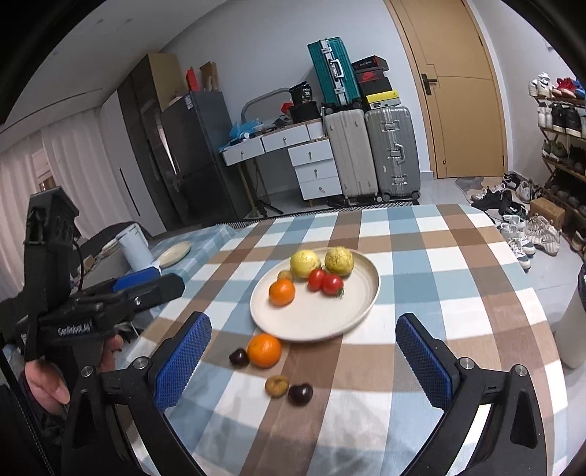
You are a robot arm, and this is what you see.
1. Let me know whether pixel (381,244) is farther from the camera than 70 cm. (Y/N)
N
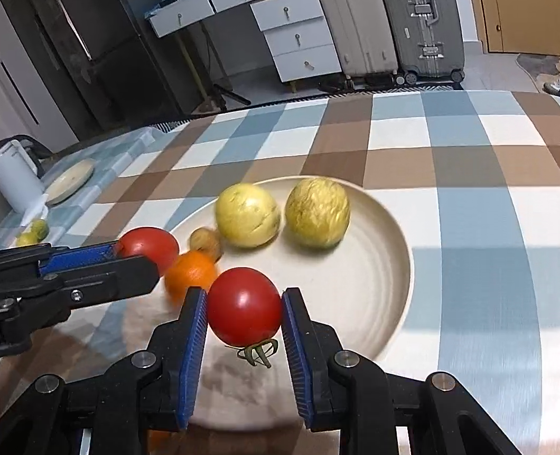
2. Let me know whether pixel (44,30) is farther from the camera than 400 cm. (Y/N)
N
